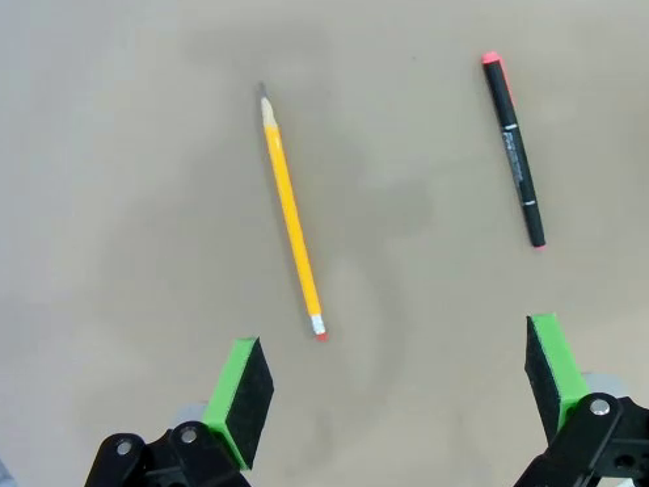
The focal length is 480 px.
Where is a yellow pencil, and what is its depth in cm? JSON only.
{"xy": [272, 129], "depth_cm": 26.6}
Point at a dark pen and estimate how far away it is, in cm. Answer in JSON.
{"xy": [493, 64], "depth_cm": 28.7}
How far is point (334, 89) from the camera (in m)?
0.277
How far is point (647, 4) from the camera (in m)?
0.315
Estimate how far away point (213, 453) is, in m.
0.092
